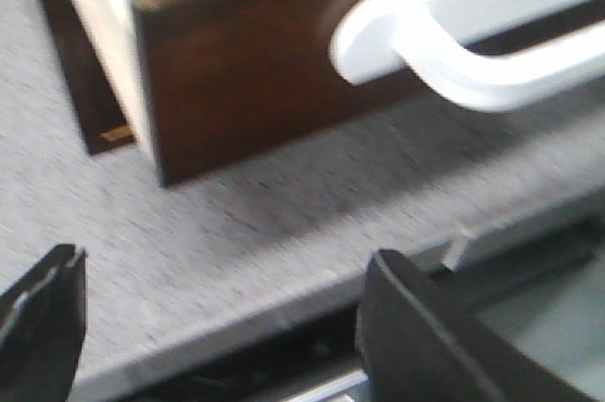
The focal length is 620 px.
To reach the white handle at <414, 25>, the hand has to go right.
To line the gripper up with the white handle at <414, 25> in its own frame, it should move 0.053 meters to the right and 0.034 meters up.
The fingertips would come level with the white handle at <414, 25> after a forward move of 0.073 meters.
